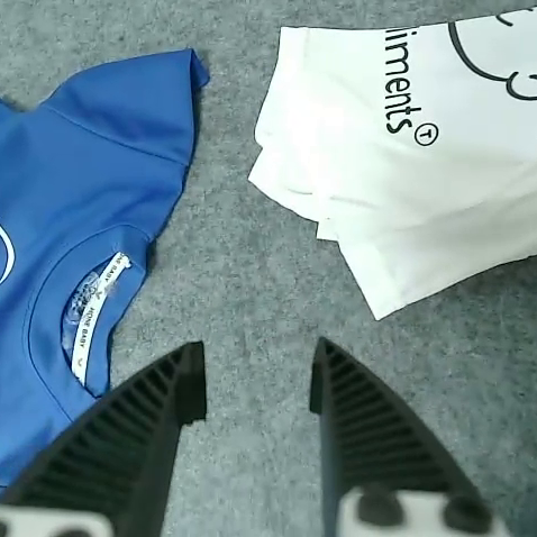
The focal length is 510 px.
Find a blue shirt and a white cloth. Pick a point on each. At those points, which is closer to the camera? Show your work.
Blue shirt: at (32, 201), depth: about 30.6 cm
White cloth: at (434, 145), depth: about 27.3 cm
Comparison: 27.3 < 30.6
Closer to the camera: white cloth
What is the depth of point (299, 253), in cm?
28.7
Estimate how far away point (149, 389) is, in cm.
11.2
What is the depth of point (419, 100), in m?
0.274
